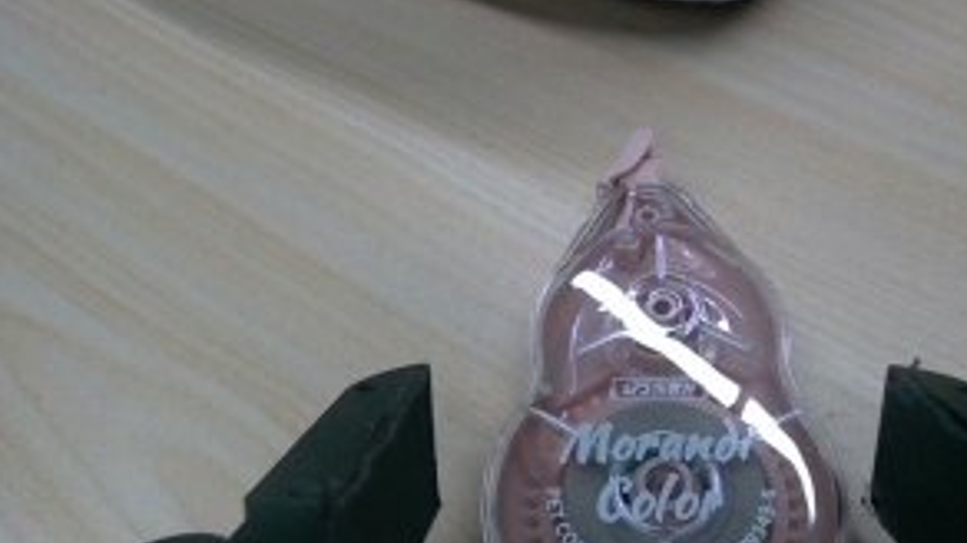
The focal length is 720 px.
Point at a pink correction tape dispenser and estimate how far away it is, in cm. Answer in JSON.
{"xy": [667, 518], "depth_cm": 9.6}
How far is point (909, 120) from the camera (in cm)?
14.9
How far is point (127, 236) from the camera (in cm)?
14.2
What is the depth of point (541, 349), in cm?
11.1
